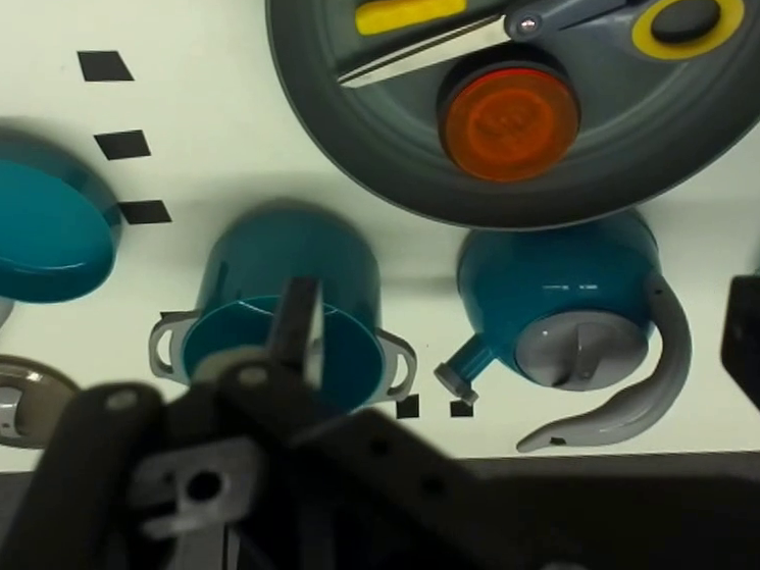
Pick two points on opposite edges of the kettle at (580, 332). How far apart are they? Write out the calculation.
Actual span ≈ 12.5 cm
Opposite edges: (459, 349), (686, 319)
Span in the image = sqrt((686 - 459)^2 + (349 - 319)^2) = 229 px
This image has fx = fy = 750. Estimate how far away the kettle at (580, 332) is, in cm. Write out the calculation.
Depth = focal length * actual span / span in the image = 750 * 12.5 / 229 = 40.9 cm
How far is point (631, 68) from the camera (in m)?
0.385
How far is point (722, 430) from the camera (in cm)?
59.2
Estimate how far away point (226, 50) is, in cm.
38.3
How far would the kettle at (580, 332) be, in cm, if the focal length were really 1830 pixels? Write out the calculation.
Depth = focal length * actual span / span in the image = 1830 * 12.5 / 229 = 99.9 cm
